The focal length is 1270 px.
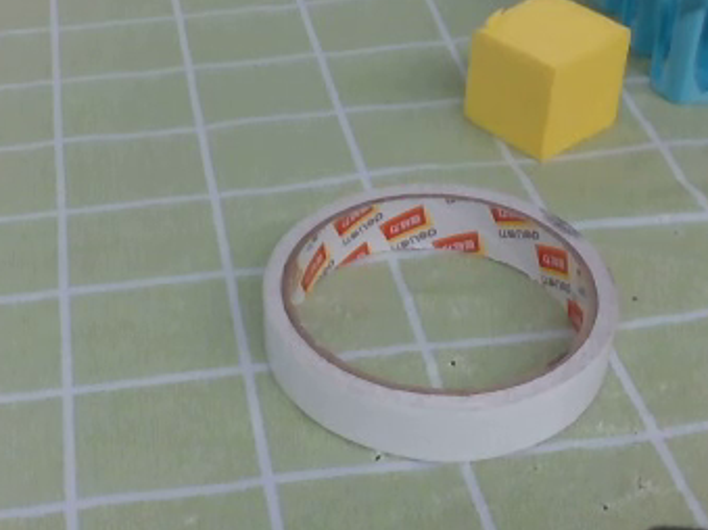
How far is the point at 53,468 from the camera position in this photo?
1.084ft

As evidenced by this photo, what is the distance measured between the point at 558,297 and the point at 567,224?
0.072 feet

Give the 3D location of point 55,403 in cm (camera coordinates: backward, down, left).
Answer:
(-35.0, 3.9, 8.3)

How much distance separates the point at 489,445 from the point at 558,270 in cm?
7.3

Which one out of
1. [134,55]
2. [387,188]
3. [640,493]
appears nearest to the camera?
[640,493]

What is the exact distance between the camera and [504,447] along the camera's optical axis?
33.7cm

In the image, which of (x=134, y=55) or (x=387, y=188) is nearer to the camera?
(x=387, y=188)

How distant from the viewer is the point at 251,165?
0.45 m

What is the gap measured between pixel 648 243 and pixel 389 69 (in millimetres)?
138

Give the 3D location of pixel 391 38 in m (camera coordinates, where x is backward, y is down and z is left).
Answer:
(-0.522, -0.092, -0.015)

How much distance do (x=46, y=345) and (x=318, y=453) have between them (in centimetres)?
9.1

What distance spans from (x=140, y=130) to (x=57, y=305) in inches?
4.06

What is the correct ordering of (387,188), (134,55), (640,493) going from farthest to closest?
(134,55) → (387,188) → (640,493)

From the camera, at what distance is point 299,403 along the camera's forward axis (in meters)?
0.35

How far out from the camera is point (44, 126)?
0.47 meters

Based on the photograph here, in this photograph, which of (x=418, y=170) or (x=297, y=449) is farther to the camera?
(x=418, y=170)

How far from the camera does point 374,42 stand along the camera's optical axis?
1.707 ft

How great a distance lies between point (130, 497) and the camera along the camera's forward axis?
1.059 feet

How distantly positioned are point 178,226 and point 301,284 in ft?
0.19

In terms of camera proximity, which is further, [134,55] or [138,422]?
[134,55]

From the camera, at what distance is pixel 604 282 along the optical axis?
36.7 centimetres

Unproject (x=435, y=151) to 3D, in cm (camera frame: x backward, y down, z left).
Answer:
(-45.5, -4.0, -2.9)

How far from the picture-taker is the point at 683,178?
44.3 centimetres
